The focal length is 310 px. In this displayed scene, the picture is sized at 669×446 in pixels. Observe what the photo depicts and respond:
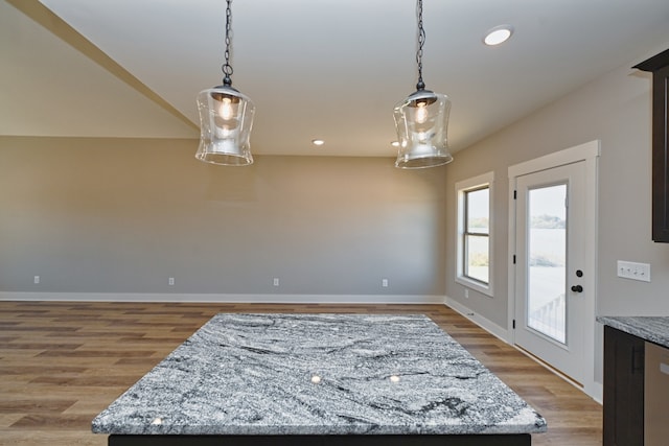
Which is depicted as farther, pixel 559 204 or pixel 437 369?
pixel 559 204

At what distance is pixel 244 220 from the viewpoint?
5535mm

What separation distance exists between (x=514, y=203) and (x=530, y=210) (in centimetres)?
24

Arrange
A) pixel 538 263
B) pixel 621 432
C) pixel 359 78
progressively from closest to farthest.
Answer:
pixel 621 432
pixel 359 78
pixel 538 263

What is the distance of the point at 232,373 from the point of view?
1.04 m

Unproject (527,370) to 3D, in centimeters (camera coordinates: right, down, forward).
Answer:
(186, 142, 301)

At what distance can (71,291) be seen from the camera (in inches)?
213

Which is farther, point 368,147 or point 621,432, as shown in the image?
point 368,147

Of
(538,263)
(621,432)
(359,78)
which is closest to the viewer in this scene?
(621,432)

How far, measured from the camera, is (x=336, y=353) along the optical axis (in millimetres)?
1223

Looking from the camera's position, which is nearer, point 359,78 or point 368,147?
point 359,78

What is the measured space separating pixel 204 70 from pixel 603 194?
10.9ft

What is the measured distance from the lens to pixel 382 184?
559cm

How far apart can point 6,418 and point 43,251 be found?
4.20 metres

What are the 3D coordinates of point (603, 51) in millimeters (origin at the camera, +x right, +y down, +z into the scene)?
(1847, -1176, 2146)

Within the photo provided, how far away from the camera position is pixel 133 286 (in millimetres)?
5434

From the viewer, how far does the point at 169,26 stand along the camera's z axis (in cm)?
195

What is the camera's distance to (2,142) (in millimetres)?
5402

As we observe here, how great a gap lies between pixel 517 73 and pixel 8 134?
24.7 feet

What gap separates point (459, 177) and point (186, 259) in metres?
4.84

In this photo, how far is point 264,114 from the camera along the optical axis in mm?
3506

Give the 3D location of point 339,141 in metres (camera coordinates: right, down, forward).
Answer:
(0.07, -1.20, 4.60)

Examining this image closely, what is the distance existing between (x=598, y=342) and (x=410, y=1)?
285cm
